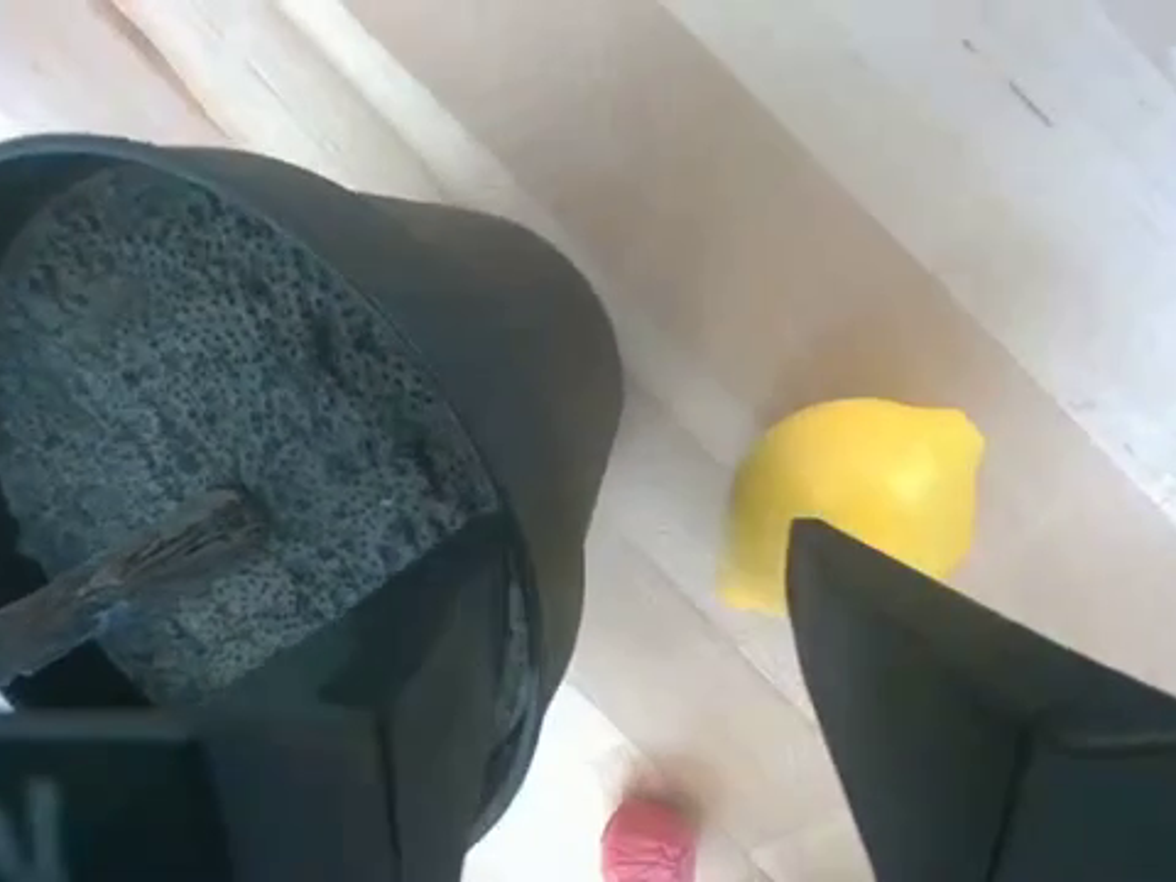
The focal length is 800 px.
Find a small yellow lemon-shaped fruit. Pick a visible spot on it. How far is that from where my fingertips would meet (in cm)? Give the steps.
Where the fingertips would meet: pixel (654, 577), depth ≈ 10.9 cm
Small yellow lemon-shaped fruit: pixel (863, 464), depth ≈ 14.2 cm
Ahead = object depth − fingertip depth = 14.2 − 10.9 = 3.3 cm
Right of the fingertips ≈ 4.1 cm
Down from the fingertips ≈ -1.5 cm
Distance = √(ahead² + right² + down²) = √(3.3² + 4.1² + (-1.5)²) = 5.5 cm
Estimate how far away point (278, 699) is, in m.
0.060
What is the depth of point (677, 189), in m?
0.175
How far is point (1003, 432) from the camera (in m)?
0.167
